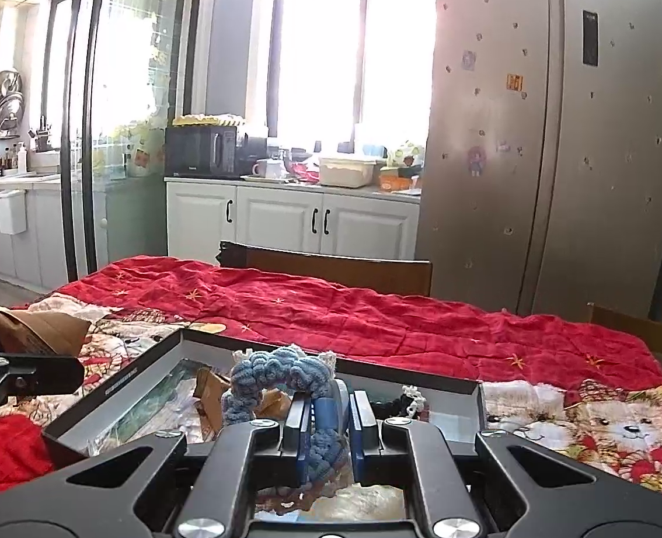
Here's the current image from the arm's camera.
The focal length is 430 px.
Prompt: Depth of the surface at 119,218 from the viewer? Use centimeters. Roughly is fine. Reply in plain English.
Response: The z-distance from the camera to the surface at 119,218 is 213cm.

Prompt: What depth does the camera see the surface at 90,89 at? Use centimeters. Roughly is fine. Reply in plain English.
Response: Seen from the camera, the surface at 90,89 lies at a depth of 167cm.

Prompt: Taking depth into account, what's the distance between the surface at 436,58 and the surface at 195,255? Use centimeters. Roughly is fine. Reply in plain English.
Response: Between the surface at 436,58 and the surface at 195,255, the distance is 157cm.

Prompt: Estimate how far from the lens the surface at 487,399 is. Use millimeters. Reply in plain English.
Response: In this image, the depth of the surface at 487,399 is roughly 417mm.

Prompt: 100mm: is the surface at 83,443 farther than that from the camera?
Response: Yes

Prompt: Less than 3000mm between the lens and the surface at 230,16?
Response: Yes

